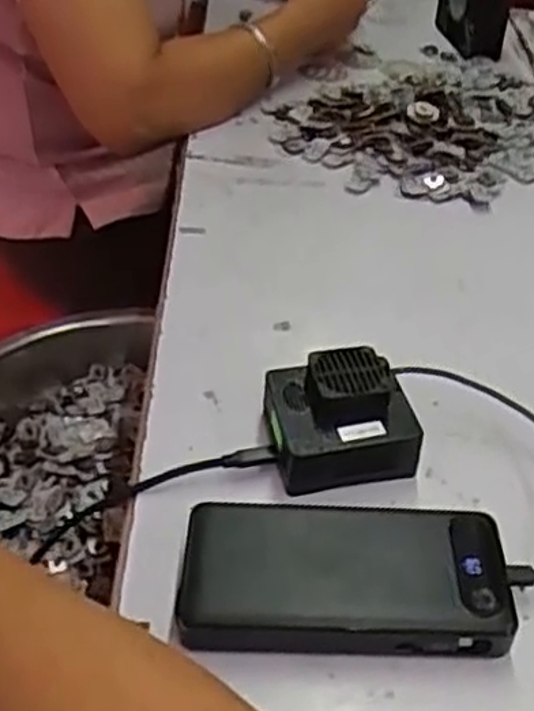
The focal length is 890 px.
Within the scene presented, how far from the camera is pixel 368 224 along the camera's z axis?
730 millimetres

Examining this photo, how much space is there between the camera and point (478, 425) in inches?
21.09

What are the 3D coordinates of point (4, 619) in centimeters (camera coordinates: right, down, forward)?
(-8.7, 8.8, 30.7)

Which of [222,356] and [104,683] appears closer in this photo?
[104,683]

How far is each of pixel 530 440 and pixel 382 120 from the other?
0.426 meters

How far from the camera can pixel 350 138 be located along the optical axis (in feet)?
2.698

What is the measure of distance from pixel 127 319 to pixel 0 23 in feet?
1.045

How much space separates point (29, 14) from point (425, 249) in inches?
16.35

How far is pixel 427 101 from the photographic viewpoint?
0.869 meters

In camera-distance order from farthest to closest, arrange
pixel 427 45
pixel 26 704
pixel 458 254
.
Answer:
pixel 427 45 → pixel 458 254 → pixel 26 704

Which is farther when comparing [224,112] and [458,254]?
[224,112]

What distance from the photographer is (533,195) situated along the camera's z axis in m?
0.780

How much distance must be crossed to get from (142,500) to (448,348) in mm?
244

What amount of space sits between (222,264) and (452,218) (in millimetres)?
210

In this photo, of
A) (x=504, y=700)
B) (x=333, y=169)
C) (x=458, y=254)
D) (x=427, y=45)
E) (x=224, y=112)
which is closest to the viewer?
(x=504, y=700)

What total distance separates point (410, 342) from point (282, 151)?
283 millimetres

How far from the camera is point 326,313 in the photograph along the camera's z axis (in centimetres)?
62.3

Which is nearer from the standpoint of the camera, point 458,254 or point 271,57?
point 458,254

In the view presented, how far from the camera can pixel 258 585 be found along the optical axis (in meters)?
0.416

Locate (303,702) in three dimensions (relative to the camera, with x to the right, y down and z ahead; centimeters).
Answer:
(1.6, 15.5, 40.4)

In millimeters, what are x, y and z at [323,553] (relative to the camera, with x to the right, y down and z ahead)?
(27, 95, 431)

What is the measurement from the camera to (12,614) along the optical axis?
0.308m

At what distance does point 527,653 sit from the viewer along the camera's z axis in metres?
0.420
